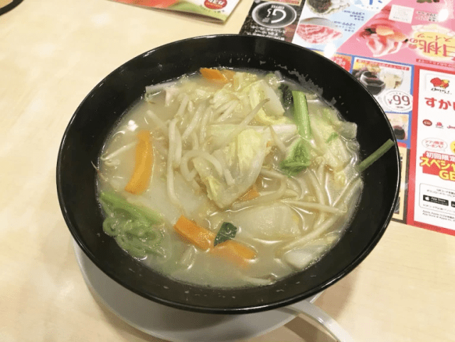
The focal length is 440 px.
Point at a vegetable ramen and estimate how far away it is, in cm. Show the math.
Position in the image: (228, 177)
Edges: (98, 186), (358, 169)
Apparent size = sqrt((358 - 98)^2 + (186 - 169)^2) = 261 px
True size ≈ 16.4 cm
Distance from the camera = focal length * true size / apparent size = 440 * 16.4 / 261 = 27.6 cm
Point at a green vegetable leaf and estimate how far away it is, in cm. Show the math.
Position in the image: (131, 225)
Edges: (100, 194), (160, 254)
Apparent size = sqrt((160 - 100)^2 + (254 - 194)^2) = 85 px
True size ≈ 5.0 cm
Distance from the camera = focal length * true size / apparent size = 440 * 5.0 / 85 = 25.9 cm
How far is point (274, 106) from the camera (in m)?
0.307
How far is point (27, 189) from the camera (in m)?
0.312
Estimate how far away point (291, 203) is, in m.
0.271
